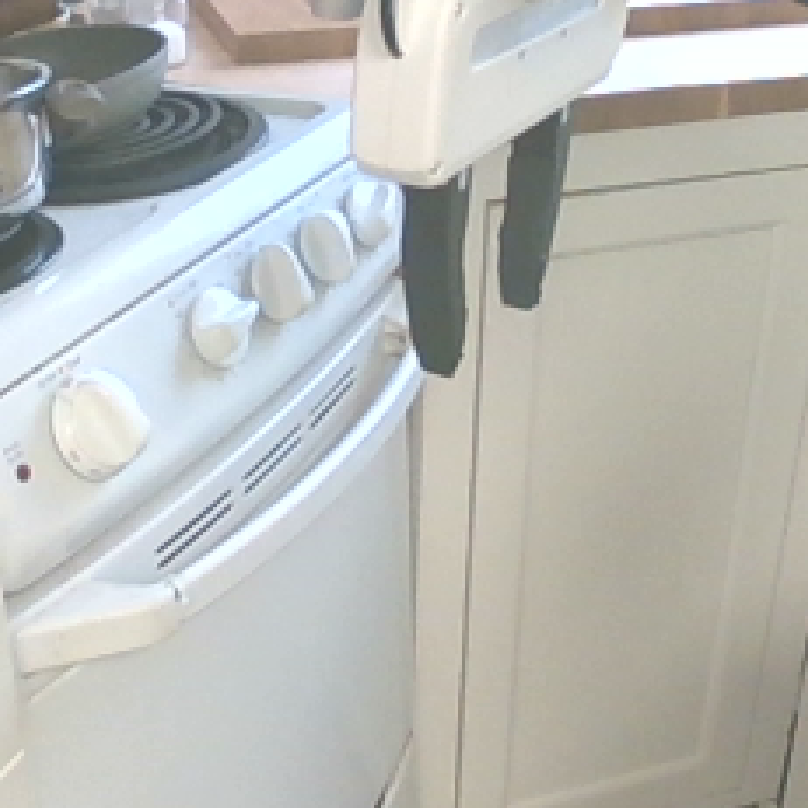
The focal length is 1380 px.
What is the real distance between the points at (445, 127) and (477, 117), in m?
0.027
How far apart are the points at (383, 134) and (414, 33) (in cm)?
3.9
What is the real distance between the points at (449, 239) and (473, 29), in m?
0.087
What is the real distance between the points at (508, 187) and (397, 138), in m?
0.154
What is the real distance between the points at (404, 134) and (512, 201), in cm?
15.8
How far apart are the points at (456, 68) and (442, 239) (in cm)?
8.1
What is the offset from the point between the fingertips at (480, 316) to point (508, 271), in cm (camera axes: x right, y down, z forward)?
1.9, -2.0, 3.0
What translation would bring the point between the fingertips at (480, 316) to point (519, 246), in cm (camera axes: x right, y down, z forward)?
2.3, -3.1, 2.3
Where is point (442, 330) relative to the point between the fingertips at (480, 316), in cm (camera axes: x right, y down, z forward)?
-2.5, 0.3, -4.5
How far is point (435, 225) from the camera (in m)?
0.553
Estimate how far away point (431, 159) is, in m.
0.504
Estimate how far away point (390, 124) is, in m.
0.502
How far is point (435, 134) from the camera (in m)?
0.500
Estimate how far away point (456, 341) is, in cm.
57.6
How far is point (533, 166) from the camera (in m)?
0.628
